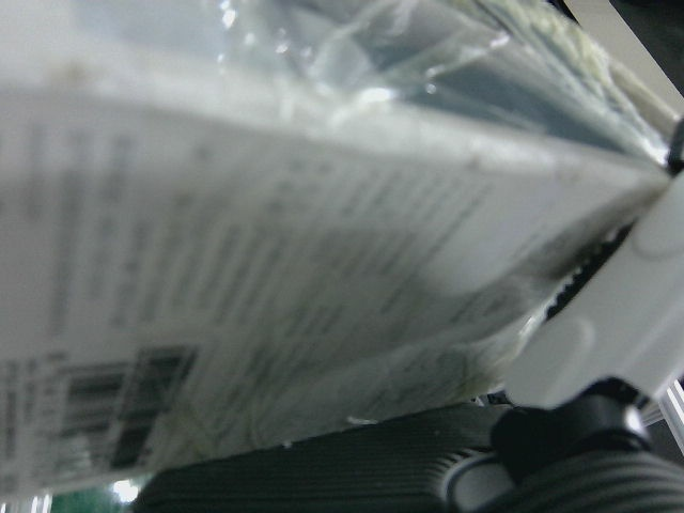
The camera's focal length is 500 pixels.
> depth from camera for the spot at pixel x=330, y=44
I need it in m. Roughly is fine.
0.09
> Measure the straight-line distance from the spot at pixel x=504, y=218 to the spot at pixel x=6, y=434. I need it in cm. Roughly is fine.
14
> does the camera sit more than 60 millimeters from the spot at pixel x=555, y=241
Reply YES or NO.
YES
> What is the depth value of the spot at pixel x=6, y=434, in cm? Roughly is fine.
13
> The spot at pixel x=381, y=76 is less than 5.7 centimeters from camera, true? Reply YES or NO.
NO
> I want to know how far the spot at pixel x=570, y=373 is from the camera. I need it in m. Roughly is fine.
0.12
